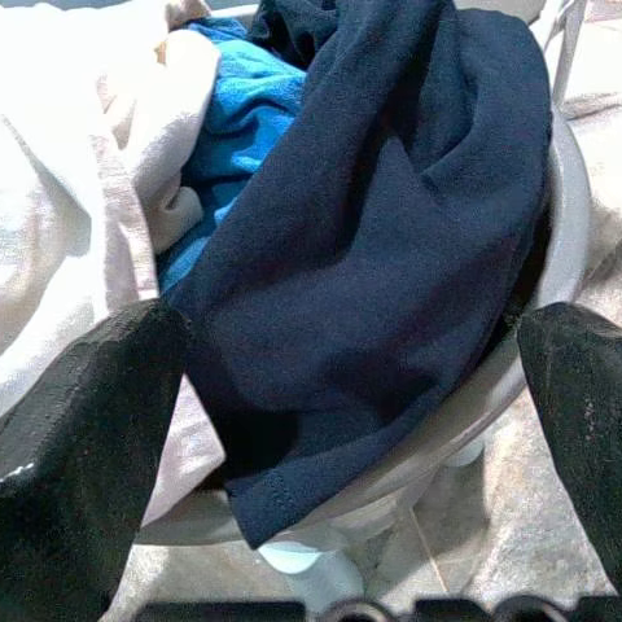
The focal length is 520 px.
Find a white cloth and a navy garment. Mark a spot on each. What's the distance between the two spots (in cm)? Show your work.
White cloth: at (34, 184), depth: about 12.9 cm
Navy garment: at (345, 297), depth: about 14.5 cm
Gap in the image plane: about 8.2 cm
Depth gap = 14.5 - 12.9 = 1.6 cm
Total distance = sqrt(gap in the image plane^2 + depth gap^2) = sqrt(8.2^2 + 1.6^2) = 8.4 cm
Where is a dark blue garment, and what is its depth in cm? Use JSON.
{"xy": [255, 97], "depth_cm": 17.0}
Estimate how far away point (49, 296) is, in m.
0.130
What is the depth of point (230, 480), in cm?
14.7
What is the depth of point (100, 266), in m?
0.126
